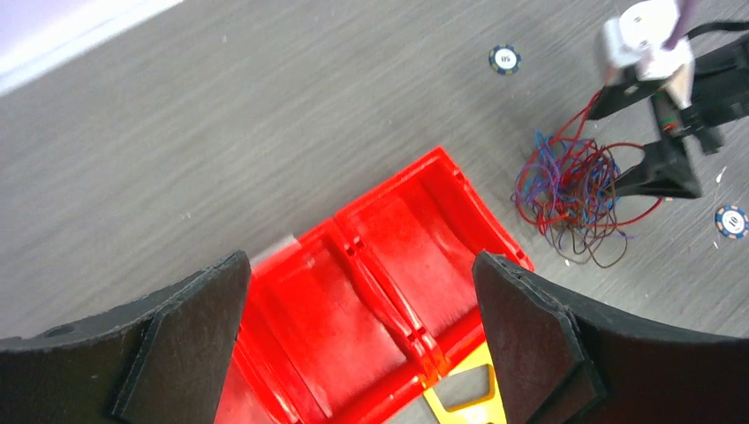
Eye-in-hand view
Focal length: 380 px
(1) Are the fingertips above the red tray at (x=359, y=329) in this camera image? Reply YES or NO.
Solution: YES
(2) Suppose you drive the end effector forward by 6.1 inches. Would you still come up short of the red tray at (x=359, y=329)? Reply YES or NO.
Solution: NO
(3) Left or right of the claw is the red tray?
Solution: left
